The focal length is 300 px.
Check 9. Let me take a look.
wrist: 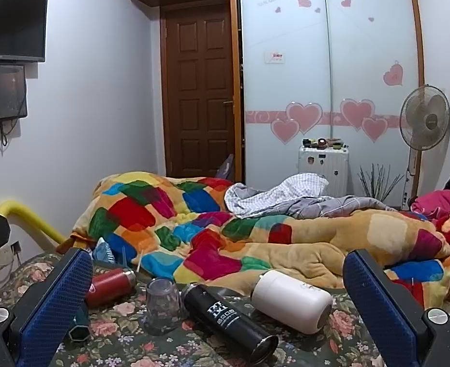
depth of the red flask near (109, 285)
22.6 in
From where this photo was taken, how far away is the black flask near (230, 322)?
17.8 in
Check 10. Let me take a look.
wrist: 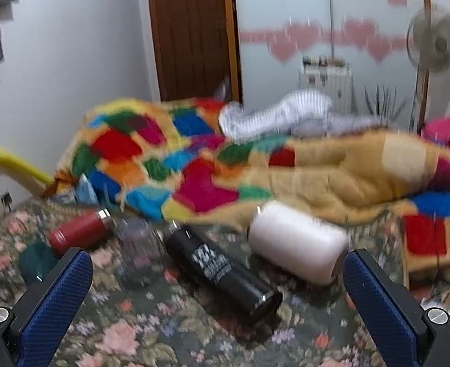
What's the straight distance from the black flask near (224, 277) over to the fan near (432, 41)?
70.2 in
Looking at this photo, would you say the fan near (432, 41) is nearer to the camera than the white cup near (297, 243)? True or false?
false
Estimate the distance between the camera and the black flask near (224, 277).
14.4 in
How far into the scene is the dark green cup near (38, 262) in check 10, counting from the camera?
15.7 in
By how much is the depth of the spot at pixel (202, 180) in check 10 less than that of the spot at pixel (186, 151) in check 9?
92.9 in
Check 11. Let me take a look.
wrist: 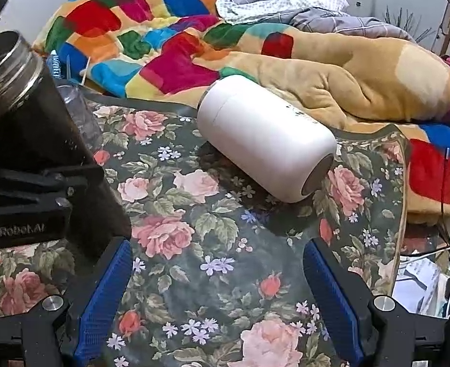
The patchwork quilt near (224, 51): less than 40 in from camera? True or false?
true
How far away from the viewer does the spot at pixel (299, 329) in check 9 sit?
18.3 in
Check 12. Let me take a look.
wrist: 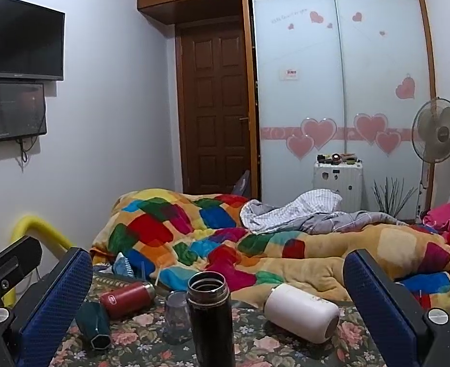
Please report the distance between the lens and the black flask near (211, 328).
15.3 in
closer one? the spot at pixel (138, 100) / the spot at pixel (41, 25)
the spot at pixel (41, 25)
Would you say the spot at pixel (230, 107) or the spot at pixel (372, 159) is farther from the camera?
the spot at pixel (230, 107)
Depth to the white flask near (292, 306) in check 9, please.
18.6 in
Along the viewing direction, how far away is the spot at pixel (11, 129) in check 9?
50.8 in
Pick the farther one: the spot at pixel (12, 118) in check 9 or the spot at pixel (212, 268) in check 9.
the spot at pixel (12, 118) in check 9
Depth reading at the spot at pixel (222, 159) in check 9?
122.2 in
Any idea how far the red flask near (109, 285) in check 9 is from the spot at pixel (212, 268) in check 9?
13.4 in
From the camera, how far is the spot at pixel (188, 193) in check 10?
30.1 in
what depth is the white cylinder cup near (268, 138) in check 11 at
10.4 in
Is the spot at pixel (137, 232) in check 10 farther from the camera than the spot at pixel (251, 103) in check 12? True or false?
false
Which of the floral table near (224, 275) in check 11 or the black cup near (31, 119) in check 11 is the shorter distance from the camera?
the black cup
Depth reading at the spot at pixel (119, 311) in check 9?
21.9 in
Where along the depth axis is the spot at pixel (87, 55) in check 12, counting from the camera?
72.1 in
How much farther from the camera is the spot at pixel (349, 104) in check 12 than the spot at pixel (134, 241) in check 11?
74.1 in
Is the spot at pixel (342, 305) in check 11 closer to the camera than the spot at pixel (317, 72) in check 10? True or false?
true
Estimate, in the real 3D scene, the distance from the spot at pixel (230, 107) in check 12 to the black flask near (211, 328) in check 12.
110.3 in
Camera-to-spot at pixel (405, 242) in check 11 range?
18.0 in
